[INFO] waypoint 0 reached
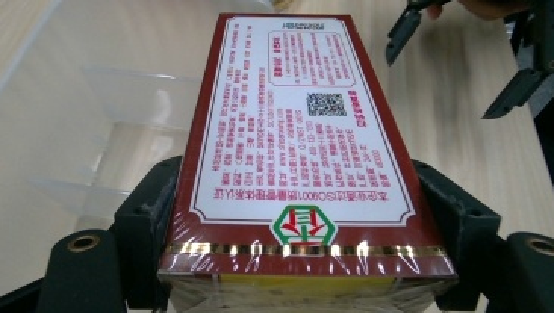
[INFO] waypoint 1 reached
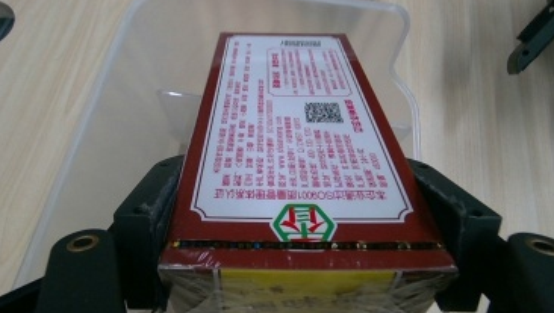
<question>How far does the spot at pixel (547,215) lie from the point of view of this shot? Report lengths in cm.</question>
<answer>21.8</answer>
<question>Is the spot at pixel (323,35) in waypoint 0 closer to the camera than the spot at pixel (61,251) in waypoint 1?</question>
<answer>No</answer>
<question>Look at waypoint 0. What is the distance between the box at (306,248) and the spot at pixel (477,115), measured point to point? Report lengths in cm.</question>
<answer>27.9</answer>
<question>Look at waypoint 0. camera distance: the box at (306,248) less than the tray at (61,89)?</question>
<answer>Yes</answer>
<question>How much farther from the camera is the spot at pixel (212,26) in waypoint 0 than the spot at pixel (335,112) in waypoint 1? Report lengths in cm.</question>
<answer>11.2</answer>
